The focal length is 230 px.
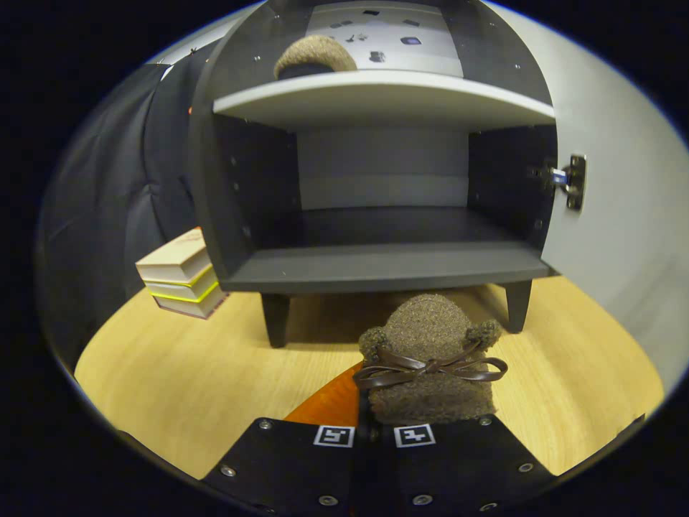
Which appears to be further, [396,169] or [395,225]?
[396,169]

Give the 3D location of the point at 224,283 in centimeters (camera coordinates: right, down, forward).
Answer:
(-11.5, 2.5, 20.2)

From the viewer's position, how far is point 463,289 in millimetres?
343

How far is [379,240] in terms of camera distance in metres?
0.262

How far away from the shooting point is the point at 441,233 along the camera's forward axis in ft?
0.895

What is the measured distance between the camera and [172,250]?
1.167ft

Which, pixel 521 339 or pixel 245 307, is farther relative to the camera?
pixel 245 307

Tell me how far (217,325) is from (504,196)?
48.0 centimetres

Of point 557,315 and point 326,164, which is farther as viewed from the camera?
point 326,164

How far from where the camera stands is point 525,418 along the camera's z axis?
0.125 metres

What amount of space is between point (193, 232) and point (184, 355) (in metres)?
0.323

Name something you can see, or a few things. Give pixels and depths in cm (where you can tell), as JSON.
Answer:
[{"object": "white shelf", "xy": [383, 97], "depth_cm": 17.8}, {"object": "black cloth wall", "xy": [115, 179]}, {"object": "light wooden tabletop", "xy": [194, 373], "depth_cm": 22.7}, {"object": "metal hinge", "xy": [571, 181]}, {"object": "dark leather bow", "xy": [430, 367], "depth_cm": 9.8}]

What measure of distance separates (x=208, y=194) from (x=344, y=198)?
0.962 ft

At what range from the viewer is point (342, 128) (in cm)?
36.7

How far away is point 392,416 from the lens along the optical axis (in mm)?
79

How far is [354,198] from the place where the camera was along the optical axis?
434 millimetres

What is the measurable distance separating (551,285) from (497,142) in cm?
31.2

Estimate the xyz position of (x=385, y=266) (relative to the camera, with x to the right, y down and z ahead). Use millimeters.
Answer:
(36, 8, 206)
